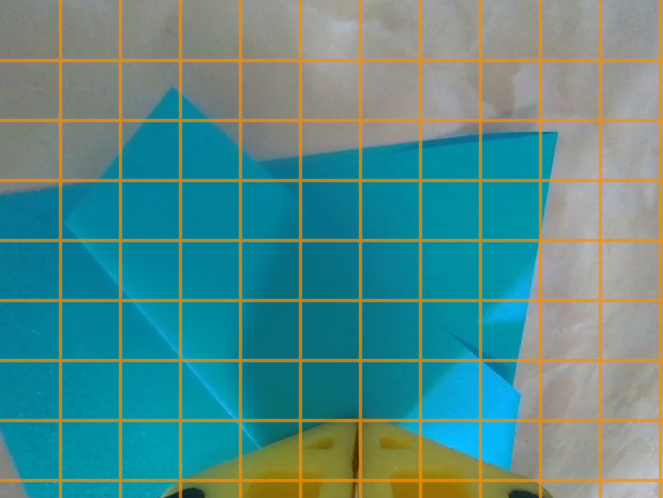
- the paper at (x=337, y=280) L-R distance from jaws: left: 3mm
